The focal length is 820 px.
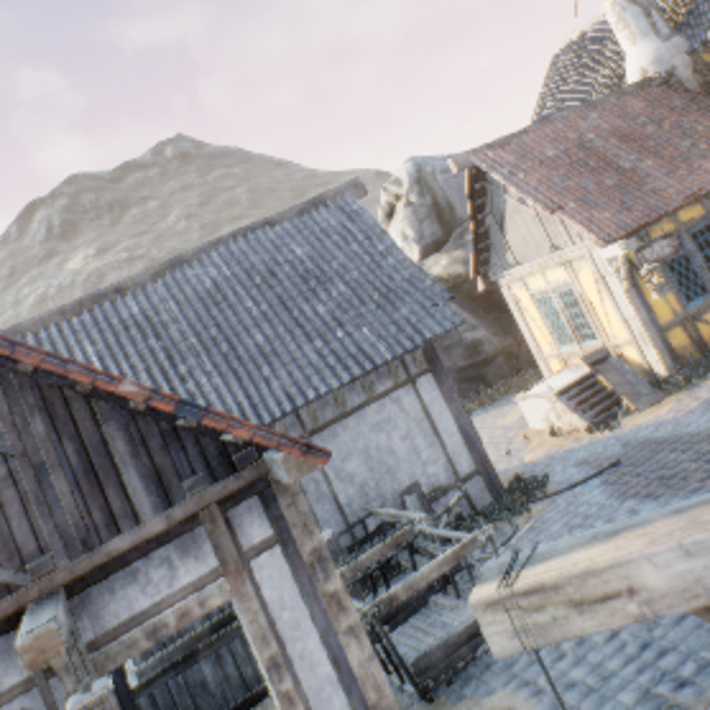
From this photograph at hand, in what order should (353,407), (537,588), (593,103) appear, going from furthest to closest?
1. (593,103)
2. (353,407)
3. (537,588)

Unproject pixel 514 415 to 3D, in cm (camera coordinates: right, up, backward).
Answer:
(373, -121, -2020)

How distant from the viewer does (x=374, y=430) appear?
13.8 metres

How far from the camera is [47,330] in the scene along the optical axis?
536 inches

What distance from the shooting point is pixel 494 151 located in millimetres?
17434

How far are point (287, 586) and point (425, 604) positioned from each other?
13.6 feet

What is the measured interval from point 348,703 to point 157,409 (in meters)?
3.06

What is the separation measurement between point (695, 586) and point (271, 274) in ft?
39.6

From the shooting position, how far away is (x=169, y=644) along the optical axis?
1131 centimetres

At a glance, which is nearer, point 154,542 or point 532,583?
point 532,583

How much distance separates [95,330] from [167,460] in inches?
275

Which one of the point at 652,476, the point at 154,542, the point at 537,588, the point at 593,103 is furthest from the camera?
the point at 593,103

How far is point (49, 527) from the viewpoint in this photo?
6916mm

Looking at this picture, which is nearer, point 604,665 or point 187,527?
point 187,527

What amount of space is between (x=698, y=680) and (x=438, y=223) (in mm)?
18399

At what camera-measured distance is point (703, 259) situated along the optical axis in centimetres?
1649

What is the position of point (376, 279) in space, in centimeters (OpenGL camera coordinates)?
(35, 137, -1403)

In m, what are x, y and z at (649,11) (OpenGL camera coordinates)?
(7.20, 8.38, -18.82)

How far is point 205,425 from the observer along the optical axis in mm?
6892

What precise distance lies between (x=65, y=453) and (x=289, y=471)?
73.8 inches

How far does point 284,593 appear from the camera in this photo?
25.5 feet

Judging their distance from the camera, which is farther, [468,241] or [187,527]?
[468,241]

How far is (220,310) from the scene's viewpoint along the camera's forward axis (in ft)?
45.2
